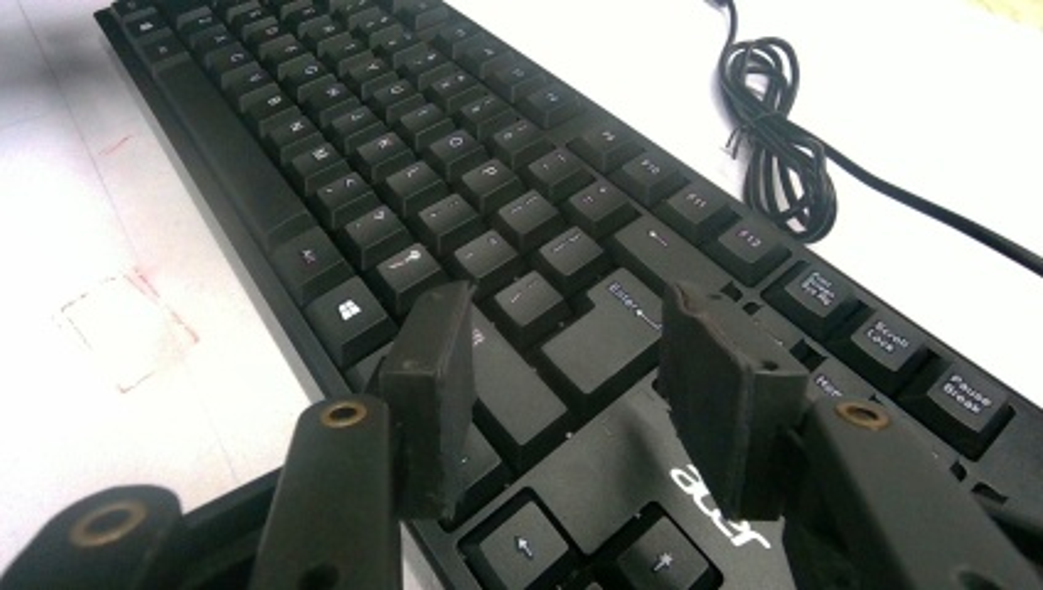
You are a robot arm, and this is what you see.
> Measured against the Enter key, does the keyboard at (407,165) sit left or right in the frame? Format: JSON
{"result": "left"}
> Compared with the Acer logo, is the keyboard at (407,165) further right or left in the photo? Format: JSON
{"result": "left"}
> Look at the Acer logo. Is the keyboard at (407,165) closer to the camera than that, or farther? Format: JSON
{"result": "farther"}
